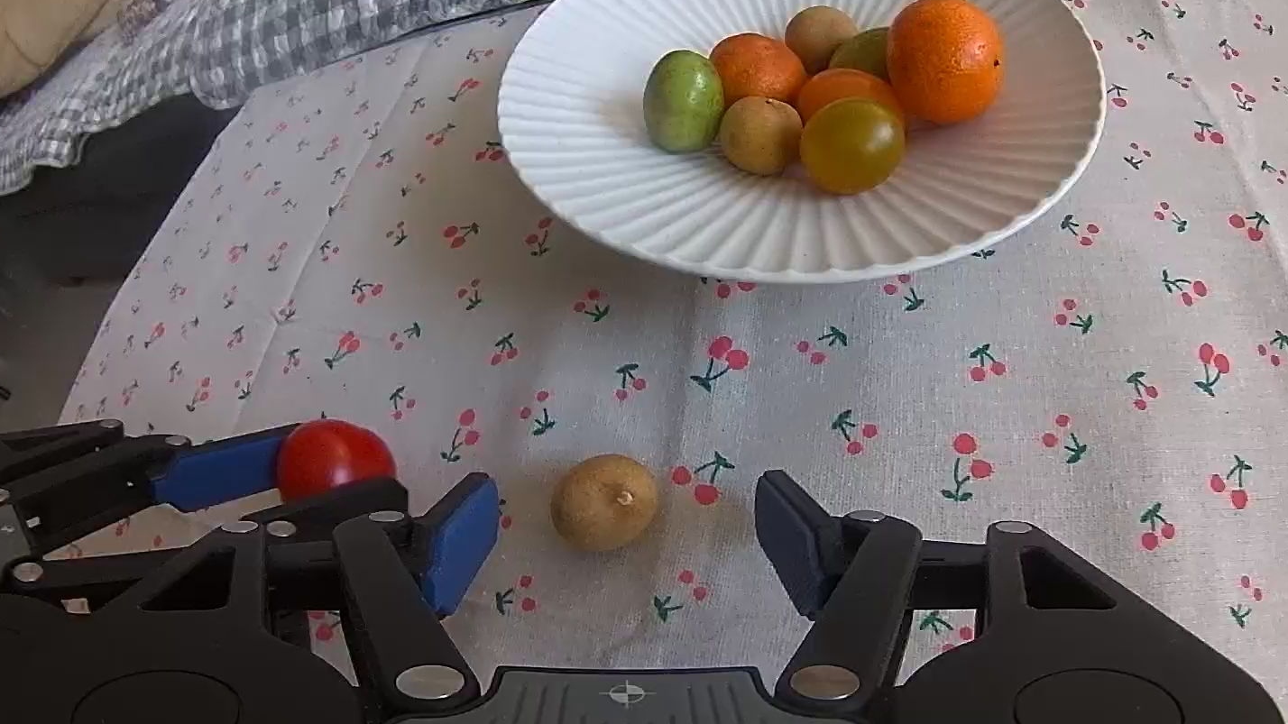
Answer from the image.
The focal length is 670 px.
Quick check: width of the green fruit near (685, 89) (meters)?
about 0.027 m

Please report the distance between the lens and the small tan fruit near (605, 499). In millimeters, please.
about 167 mm

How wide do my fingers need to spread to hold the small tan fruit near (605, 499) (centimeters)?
about 2.8 cm

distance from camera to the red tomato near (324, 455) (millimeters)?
about 181 mm

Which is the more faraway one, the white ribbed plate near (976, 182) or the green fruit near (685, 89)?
the green fruit

